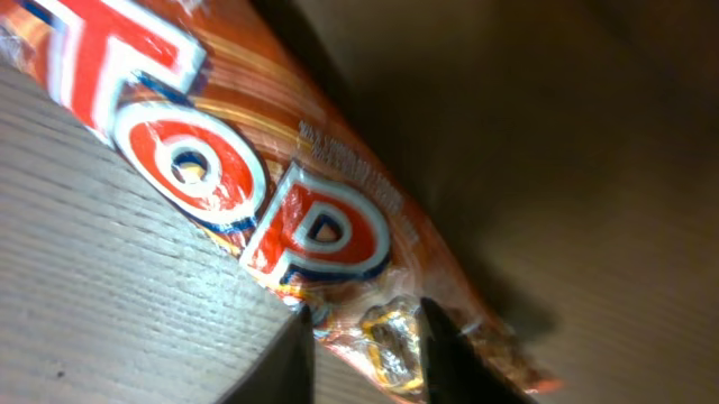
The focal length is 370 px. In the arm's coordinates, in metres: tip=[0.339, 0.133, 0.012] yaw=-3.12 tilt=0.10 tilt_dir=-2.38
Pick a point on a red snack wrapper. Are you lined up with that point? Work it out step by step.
Red snack wrapper: pixel (173, 73)
Spot straight below the gripper: (355, 333)
Gap right in the picture ~ -0.036 m
Gap up in the picture ~ 0.065 m
Picture right, in the arm's axes = (cos(yaw), sin(yaw)) = (cos(-3.12), sin(-3.12)) = (-1.000, -0.022)
Picture up, in the arm's axes = (-sin(yaw), cos(yaw)) = (0.022, -1.000)
Move = gap right * picture right + gap up * picture up = -0.036 * (-1.000, -0.022) + 0.065 * (0.022, -1.000) = (0.037, -0.064) m
New position = tip + move = (0.339, 0.133) + (0.037, -0.064) = (0.376, 0.069) m
Length of the move = sqrt(0.037**2 + (-0.064)**2) = 0.074 m
Lined up (within 0.02 m)? 0.074 >= 0.02, so no
